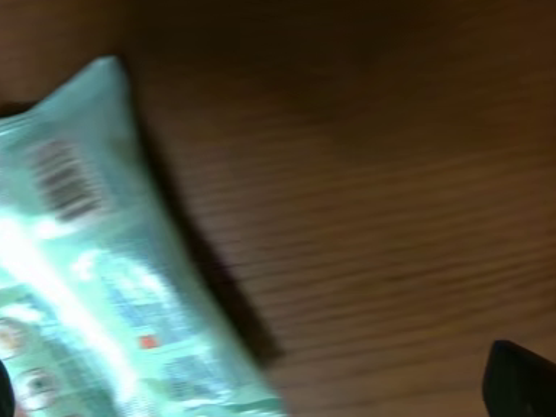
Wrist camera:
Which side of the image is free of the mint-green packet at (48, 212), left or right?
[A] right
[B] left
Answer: [A]
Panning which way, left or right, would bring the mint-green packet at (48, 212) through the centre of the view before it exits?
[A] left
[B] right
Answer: [A]
